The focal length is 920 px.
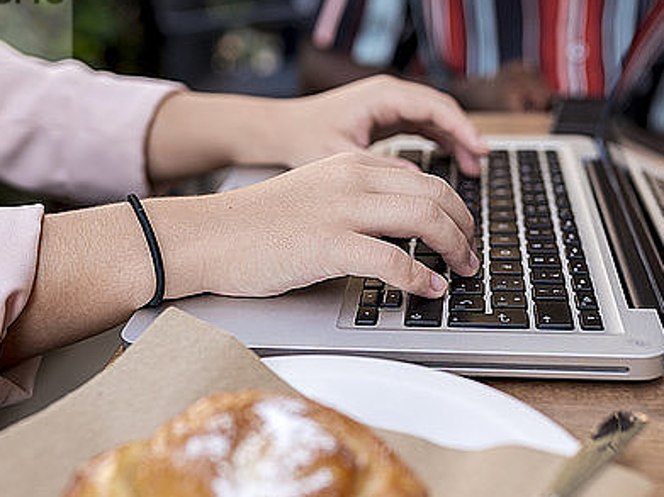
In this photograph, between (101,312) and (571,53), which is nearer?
(101,312)

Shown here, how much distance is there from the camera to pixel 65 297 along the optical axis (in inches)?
23.1

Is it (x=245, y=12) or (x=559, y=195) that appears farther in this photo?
(x=245, y=12)

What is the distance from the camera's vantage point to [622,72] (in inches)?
38.7

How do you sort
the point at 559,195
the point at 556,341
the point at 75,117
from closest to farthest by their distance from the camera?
1. the point at 556,341
2. the point at 559,195
3. the point at 75,117

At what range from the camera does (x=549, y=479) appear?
1.31 feet

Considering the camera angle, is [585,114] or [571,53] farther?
[571,53]

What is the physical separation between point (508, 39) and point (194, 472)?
1316 millimetres

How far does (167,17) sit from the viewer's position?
2252 mm

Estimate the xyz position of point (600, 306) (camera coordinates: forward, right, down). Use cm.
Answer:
(57, 17, 4)

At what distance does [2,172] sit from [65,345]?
46 centimetres

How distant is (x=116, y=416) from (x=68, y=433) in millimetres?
24

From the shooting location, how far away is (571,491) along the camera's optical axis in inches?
15.3

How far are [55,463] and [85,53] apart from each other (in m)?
1.95

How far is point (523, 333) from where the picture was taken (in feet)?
1.77

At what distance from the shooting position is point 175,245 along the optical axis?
0.60 metres

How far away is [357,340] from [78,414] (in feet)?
0.57

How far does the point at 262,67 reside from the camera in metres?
2.89

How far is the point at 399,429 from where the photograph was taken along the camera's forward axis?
46cm

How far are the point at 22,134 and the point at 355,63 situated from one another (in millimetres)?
754

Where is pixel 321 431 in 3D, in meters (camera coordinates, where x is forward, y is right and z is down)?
(0.39, 0.00, 0.08)

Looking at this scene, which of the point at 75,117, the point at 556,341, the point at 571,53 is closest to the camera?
the point at 556,341

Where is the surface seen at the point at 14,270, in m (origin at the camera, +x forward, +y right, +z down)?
(0.57, -0.20, 0.01)
